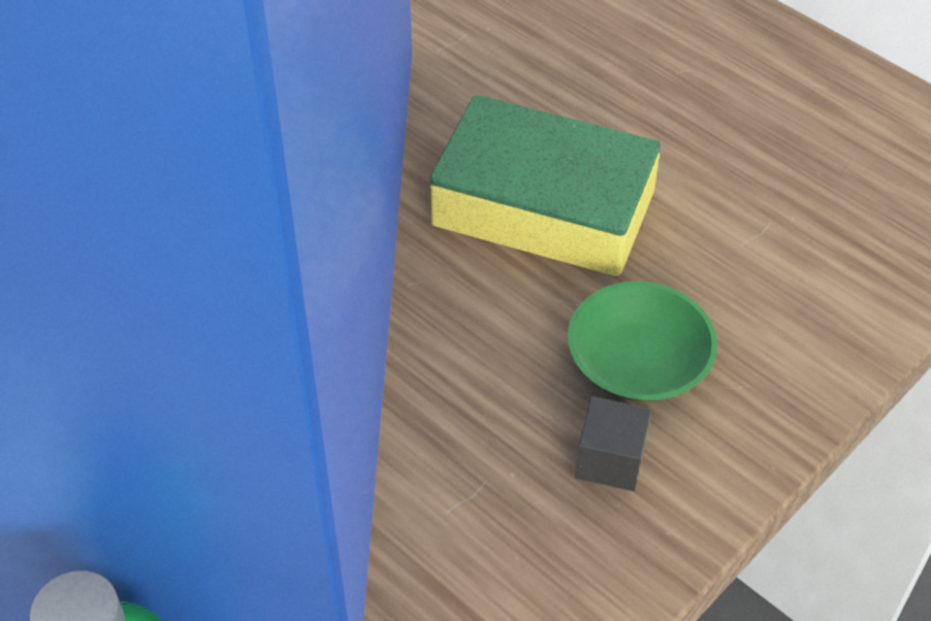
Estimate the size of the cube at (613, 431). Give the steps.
True size ≈ 4.2 cm
Endpoints: (603, 484), (620, 403)
Size in pixels = √((620 − 603)² + (484 − 403)²) = 83 px
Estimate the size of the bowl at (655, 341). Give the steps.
True size ≈ 7.7 cm
Endpoints: (568, 341), (717, 341)
Size in pixels = 717 − 568 = 149 px
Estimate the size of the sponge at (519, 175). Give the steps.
True size ≈ 11.7 cm
Endpoints: (442, 154), (645, 210)
Size in pixels = √((645 − 442)² + (210 − 154)²) = 211 px
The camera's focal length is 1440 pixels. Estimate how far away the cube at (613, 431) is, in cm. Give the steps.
Distance = focal length × true size / size in pixels = 1440 × 4.2 / 83 = 72.9 cm
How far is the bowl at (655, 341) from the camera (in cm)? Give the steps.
Distance = focal length × true size / size in pixels = 1440 × 7.7 / 149 = 74.4 cm
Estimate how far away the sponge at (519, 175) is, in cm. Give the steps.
Distance = focal length × true size / size in pixels = 1440 × 11.7 / 211 = 79.8 cm
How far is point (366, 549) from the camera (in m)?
0.675
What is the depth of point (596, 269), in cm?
80.2
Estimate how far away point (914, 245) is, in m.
0.818
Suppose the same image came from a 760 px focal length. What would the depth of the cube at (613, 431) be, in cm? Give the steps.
Distance = focal length × true size / size in pixels = 760 × 4.2 / 83 = 38.5 cm
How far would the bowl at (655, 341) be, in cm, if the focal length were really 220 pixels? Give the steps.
Distance = focal length × true size / size in pixels = 220 × 7.7 / 149 = 11.4 cm
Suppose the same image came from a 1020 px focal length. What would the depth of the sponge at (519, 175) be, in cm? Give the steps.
Distance = focal length × true size / size in pixels = 1020 × 11.7 / 211 = 56.6 cm
